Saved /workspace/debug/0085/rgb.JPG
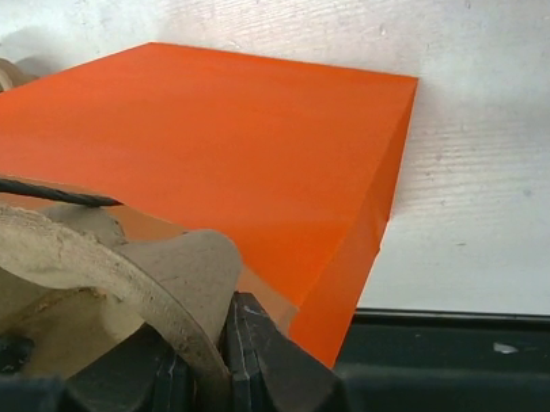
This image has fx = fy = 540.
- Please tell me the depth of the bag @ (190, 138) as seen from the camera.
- 25.7 centimeters.
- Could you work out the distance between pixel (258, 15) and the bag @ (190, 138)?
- 17.7 centimeters.
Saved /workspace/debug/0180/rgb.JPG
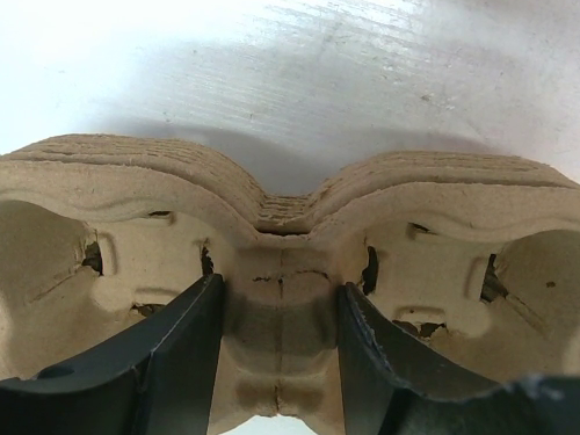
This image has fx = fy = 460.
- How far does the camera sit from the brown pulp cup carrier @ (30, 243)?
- 15.7 centimeters.
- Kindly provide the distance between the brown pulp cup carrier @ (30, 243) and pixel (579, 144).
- 22.2 centimeters.
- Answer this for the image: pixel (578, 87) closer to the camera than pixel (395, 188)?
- No.
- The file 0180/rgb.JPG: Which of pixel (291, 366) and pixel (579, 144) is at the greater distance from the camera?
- Pixel (579, 144).
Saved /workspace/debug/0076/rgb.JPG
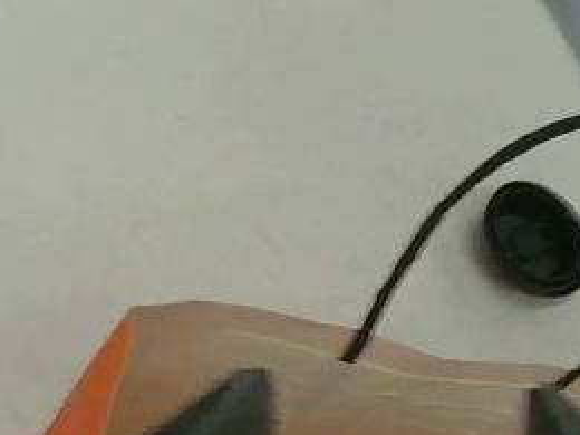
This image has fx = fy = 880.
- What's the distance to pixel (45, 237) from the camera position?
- 52.7 centimeters.
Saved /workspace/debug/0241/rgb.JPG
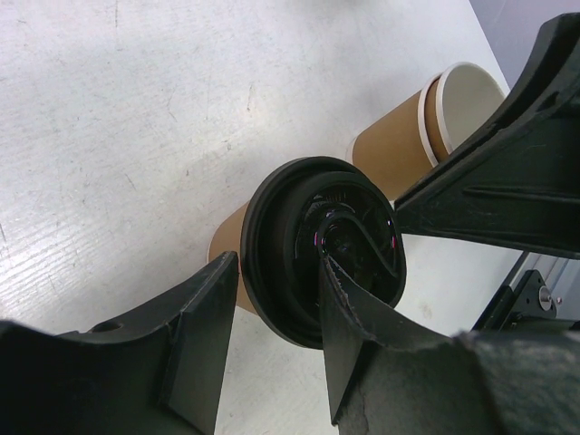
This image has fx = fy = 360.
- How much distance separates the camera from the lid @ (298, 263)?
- 14.6 centimeters.
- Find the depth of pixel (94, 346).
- 4.3 centimeters.
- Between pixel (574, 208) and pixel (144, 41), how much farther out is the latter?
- 8.3 centimeters.
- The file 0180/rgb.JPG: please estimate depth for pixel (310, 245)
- 13.2 centimeters.
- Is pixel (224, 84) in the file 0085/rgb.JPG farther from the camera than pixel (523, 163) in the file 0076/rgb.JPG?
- No.
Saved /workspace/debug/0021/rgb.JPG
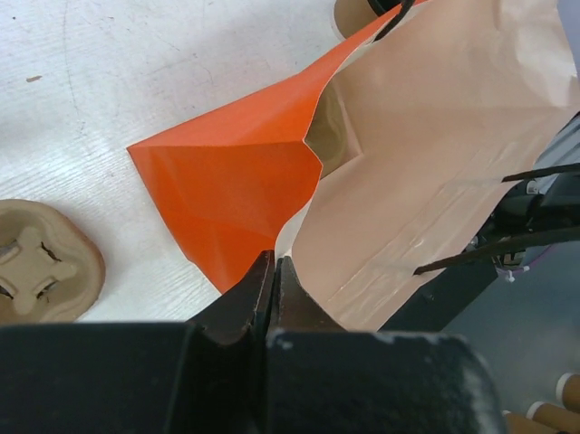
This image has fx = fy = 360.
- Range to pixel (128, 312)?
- 34.8 centimeters.
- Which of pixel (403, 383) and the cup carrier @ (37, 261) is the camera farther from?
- The cup carrier @ (37, 261).
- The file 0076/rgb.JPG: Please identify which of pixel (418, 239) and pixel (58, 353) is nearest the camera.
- Pixel (58, 353).
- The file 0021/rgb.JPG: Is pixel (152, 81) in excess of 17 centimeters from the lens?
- Yes.
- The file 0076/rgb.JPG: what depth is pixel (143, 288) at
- 53.4 centimeters.
